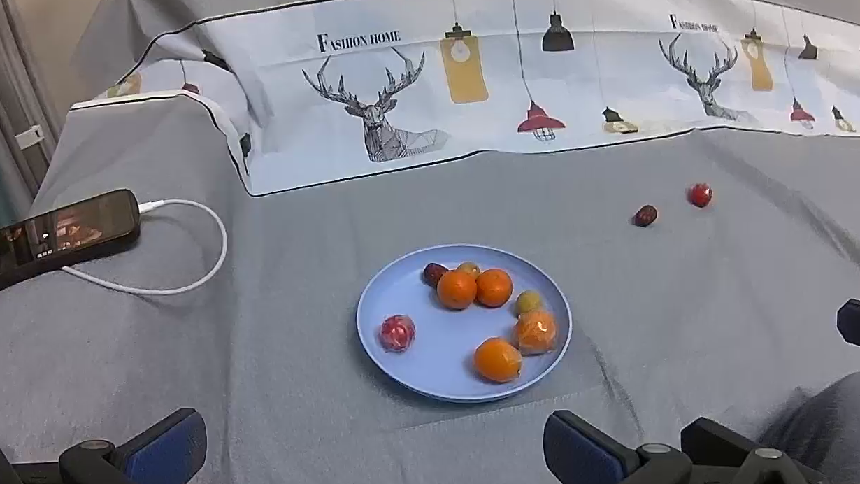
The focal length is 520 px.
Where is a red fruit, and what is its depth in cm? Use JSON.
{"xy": [698, 195], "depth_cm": 59.4}
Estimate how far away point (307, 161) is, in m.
0.74
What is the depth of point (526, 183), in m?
0.66
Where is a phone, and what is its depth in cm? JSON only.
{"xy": [104, 224], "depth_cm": 37.8}
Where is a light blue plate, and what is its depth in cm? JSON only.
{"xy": [434, 366], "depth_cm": 45.8}
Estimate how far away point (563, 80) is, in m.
0.77
